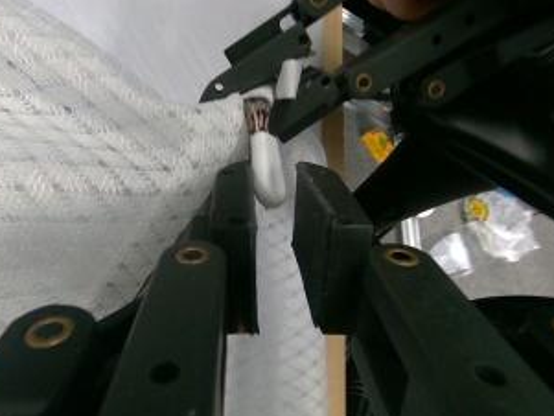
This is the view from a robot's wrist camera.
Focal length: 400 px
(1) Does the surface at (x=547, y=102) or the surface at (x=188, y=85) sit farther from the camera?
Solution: The surface at (x=547, y=102).
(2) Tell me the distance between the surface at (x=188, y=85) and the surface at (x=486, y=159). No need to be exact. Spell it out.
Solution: Seven inches.
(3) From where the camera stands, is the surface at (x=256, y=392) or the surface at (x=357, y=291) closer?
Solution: The surface at (x=357, y=291).
